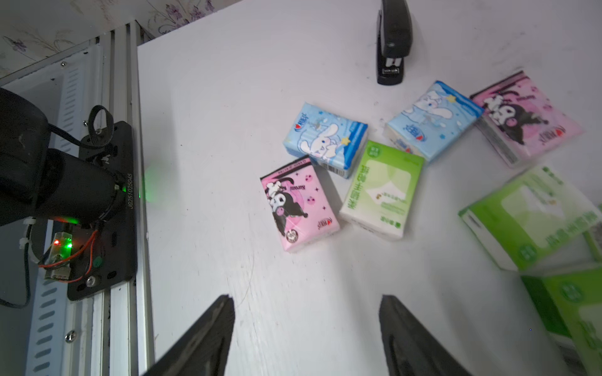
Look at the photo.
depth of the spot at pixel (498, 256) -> Roughly 167 millimeters.
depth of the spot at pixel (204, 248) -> Roughly 221 millimeters.
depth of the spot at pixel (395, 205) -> Roughly 178 millimeters.
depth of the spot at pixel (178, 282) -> Roughly 214 millimeters.
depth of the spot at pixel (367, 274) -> Roughly 189 millimeters.
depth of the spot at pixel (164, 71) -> Roughly 322 millimeters.
